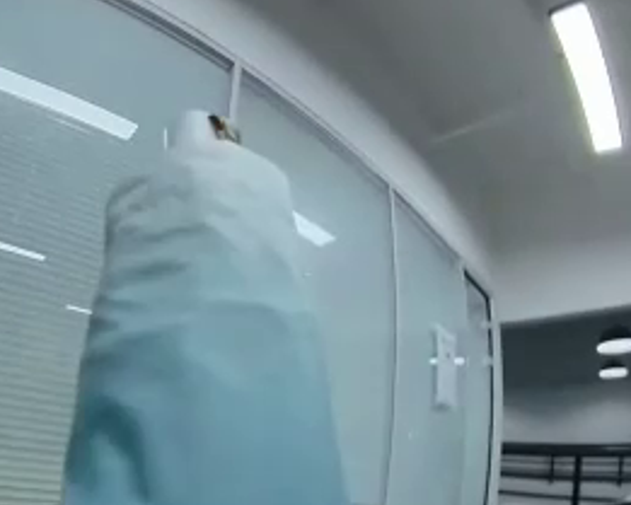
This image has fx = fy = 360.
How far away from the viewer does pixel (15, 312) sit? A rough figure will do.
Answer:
That's 59 cm.
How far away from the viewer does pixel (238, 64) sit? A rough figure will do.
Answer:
That's 144 cm.
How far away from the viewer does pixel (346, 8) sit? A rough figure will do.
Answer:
That's 238 cm.
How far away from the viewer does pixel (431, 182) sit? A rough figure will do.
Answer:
That's 288 cm.
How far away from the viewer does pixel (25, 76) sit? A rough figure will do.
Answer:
That's 75 cm.
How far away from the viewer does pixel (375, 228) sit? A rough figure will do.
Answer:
That's 195 cm.
